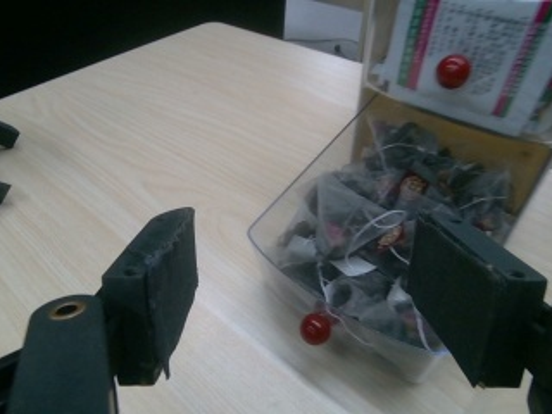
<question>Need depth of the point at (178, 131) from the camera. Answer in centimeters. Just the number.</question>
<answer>40.6</answer>
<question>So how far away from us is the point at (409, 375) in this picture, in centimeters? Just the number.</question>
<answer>20.8</answer>
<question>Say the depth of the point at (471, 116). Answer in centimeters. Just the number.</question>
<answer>21.3</answer>
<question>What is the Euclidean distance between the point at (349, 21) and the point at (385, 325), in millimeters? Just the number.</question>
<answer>2312</answer>
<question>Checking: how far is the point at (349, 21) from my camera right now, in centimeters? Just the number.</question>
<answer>217.2</answer>
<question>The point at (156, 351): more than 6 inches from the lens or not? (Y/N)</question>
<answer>N</answer>
